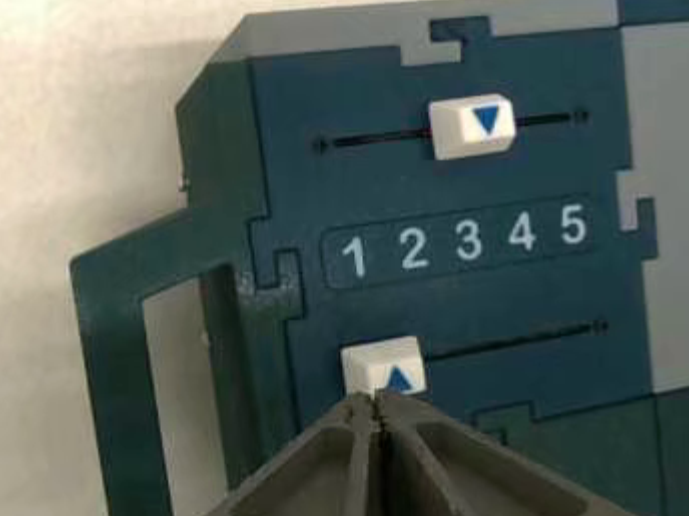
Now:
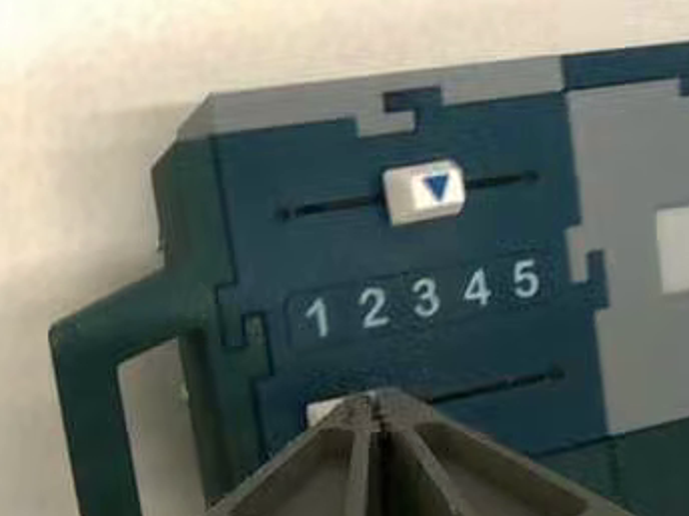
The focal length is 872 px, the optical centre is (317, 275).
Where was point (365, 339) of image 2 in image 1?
[404, 280]
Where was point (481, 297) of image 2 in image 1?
[526, 241]
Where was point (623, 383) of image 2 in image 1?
[670, 338]
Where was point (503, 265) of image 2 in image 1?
[550, 208]
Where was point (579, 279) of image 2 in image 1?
[629, 226]
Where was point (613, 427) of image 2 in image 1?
[658, 384]
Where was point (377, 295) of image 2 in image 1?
[417, 235]
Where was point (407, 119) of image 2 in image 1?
[454, 49]
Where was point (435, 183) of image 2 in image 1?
[484, 115]
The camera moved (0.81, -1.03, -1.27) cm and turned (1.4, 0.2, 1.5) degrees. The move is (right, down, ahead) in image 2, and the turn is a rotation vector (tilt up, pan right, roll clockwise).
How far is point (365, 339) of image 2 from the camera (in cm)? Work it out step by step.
Same point in image 1: (404, 280)
Lens distortion: small
Without the rotation = (404, 280) rotated by (-1.4, -0.2, -1.5) degrees = (401, 299)
Parallax in y = 299 - 339 = -40 px
Pixels from centre = 299 - 275 = 24 px
Depth = (focal length * move down - pixels from centre * move ahead) / parallax = (872 * (-1.03) - 24 * (-1.27)) / (-40) = (-898.16 - (-30.48)) / (-40) = -867.68 / (-40) = 21.7 cm
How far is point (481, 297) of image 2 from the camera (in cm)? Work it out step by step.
Same point in image 1: (526, 241)
Lens distortion: small
Without the rotation = (526, 241) rotated by (-1.4, -0.2, -1.5) degrees = (522, 257)
Parallax in x = 522 - 481 = 41 px
Pixels from centre = 522 - 317 = 205 px
Depth = (focal length * move right - pixels from centre * move ahead) / parallax = (872 * 0.81 - 205 * (-1.27)) / 41 = (706.32 - (-260.35)) / 41 = 966.67 / 41 = 23.6 cm
